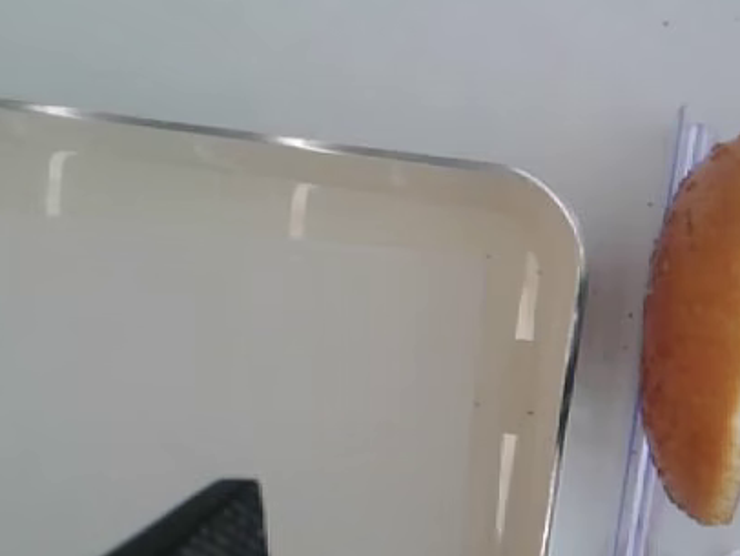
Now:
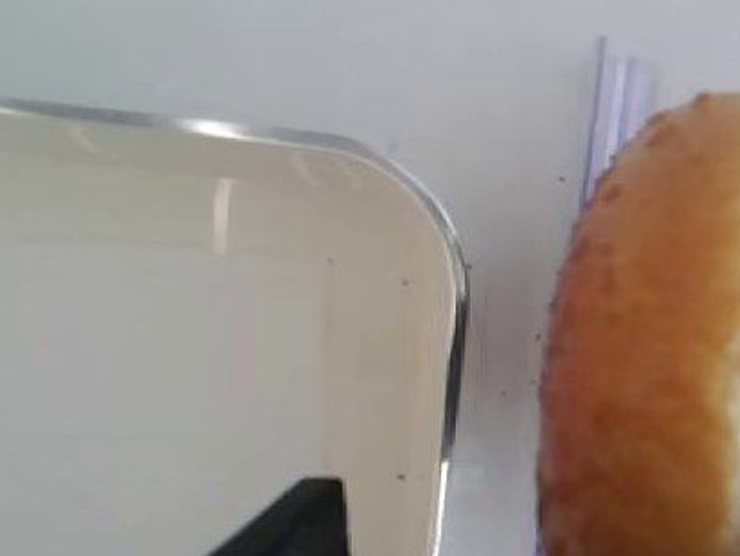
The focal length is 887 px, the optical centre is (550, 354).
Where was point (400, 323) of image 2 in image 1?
[536, 301]
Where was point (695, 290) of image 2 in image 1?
[739, 226]
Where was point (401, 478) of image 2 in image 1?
[530, 413]
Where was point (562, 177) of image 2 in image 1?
[651, 202]
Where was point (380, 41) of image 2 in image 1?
[531, 111]
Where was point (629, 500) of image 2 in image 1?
[701, 344]
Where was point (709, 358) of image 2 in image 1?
out of view
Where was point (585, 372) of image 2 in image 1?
[677, 279]
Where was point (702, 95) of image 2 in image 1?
out of view
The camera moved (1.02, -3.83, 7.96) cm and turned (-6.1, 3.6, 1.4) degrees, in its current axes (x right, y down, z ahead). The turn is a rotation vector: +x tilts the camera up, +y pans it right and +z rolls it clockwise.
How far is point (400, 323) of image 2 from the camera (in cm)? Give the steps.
Match in image 1: (536, 301)
Lens distortion: small
Without the rotation = (536, 301) rotated by (6.1, -3.6, -1.4) degrees = (477, 206)
Disparity in y = 206 − 323 = -117 px
Pixels from centre = 206 − 354 = -148 px
Depth = (focal length × move down − pixels from centre × move ahead) ÷ disparity = (887 × (-3.83) − (-148) × 7.96) ÷ (-117) = (-3397.21 − (-1178.08)) ÷ (-117) = -2219.13 ÷ (-117) = 19.0 cm
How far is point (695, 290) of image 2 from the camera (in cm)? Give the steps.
Match in image 1: (739, 226)
Lens distortion: small
Without the rotation = (739, 226) rotated by (6.1, -3.6, -1.4) degrees = (680, 126)
Disparity in y = 126 − 290 = -164 px
Pixels from centre = 126 − 354 = -228 px
Depth = (focal length × move down − pixels from centre × move ahead) ÷ disparity = (887 × (-3.83) − (-228) × 7.96) ÷ (-164) = (-3397.21 − (-1814.88)) ÷ (-164) = -1582.33 ÷ (-164) = 9.6 cm
